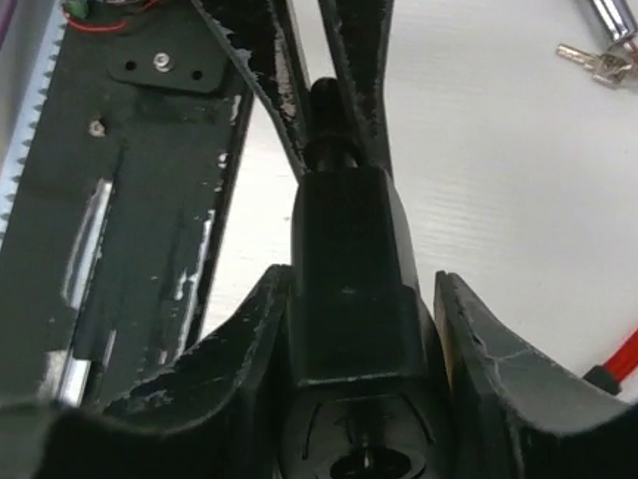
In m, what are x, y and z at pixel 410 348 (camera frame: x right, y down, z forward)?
(0.014, 0.016, 0.094)

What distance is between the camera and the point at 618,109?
345mm

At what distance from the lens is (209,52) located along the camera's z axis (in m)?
0.372

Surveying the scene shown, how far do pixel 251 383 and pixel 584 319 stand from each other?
0.286 m

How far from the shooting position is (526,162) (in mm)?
346

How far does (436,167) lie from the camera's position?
352 millimetres

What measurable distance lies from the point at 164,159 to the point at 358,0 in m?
0.268

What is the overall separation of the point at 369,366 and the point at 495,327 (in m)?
0.024

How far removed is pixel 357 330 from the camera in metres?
0.097

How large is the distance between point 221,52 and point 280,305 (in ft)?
0.950

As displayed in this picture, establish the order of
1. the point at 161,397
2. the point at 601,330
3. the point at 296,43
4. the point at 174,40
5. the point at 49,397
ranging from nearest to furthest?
the point at 161,397 < the point at 296,43 < the point at 601,330 < the point at 49,397 < the point at 174,40

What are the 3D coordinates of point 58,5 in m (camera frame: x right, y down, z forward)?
(-0.158, -0.143, 0.397)

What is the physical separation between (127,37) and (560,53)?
0.254 m

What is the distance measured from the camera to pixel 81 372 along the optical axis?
353 millimetres

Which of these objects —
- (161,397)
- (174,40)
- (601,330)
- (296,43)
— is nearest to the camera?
(161,397)

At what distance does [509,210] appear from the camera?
1.124 ft

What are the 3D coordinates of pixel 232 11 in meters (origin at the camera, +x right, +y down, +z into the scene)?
(-0.016, -0.042, 0.117)

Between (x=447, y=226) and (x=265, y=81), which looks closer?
(x=265, y=81)

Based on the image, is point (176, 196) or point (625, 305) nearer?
point (625, 305)

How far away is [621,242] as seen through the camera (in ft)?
1.087

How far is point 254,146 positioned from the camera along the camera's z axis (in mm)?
368

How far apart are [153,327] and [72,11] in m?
0.193

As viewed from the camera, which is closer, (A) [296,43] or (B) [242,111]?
(A) [296,43]
